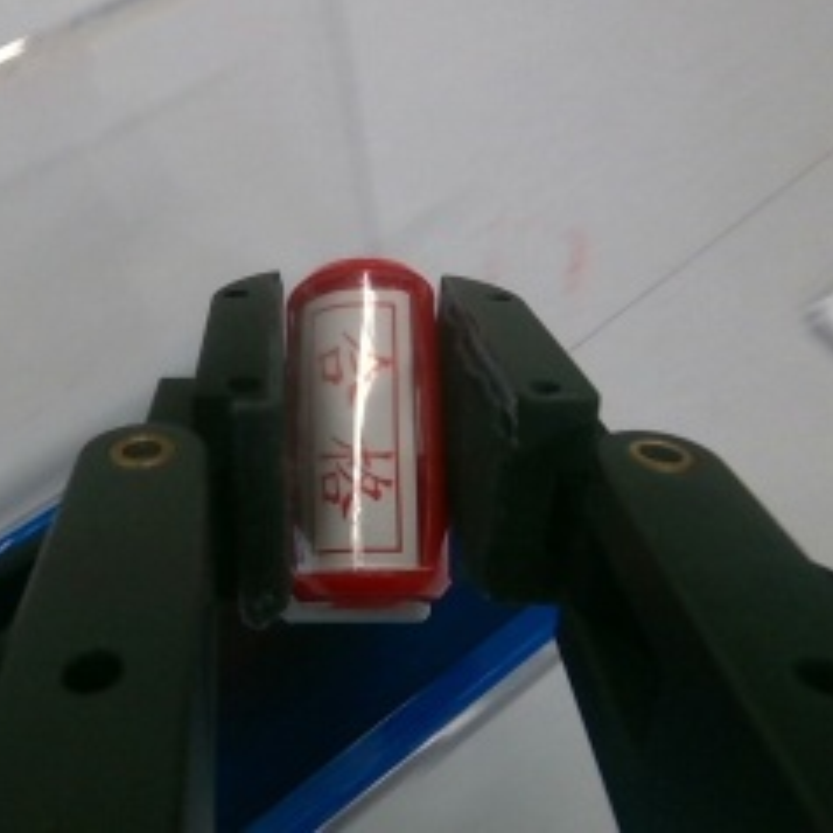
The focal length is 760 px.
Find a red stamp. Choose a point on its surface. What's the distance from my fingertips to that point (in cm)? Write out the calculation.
Where the fingertips would meet: at (341, 380), depth ≈ 10.8 cm
Red stamp: at (365, 421), depth ≈ 10.2 cm
Forward = object depth - fingertip depth = 10.2 - 10.8 = -0.6 cm
Right of the fingertips ≈ 0.3 cm
Down from the fingertips ≈ 0.6 cm
Straight-line distance = √(forward² + right² + down²) = √((-0.6)² + 0.3² + 0.6²) = 0.9 cm
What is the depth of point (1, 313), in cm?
19.5
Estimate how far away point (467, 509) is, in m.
0.097
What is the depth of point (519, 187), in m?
0.215
